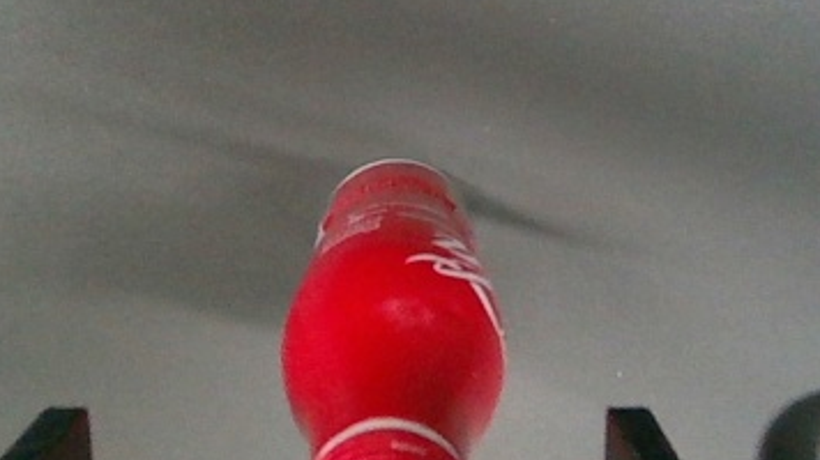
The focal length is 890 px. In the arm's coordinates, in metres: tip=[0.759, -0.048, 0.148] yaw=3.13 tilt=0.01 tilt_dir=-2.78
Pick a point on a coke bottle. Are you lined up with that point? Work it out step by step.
Coke bottle: at (392, 362)
Going straight down, the gripper lands at: (337, 425)
Gap right in the image ≈ 0.009 m
Gap up in the image ≈ 0.007 m
Image right, in the arm's axes = (cos(yaw), sin(yaw)) = (cos(3.13), sin(3.13)) = (-1.000, 0.012)
Image up, in the arm's axes = (-sin(yaw), cos(yaw)) = (-0.012, -1.000)
Move = gap right × image right + gap up × image up = 0.009 × (-1.000, 0.012) + 0.007 × (-0.012, -1.000) = (-0.009, -0.007) m
Target = tip + move = (0.759, -0.048) + (-0.009, -0.007) = (0.750, -0.055) m
Distance to move = √((-0.009)² + (-0.007)²) = 0.011 m
Lined up (within 0.02 m)? 0.011 < 0.02, so yes
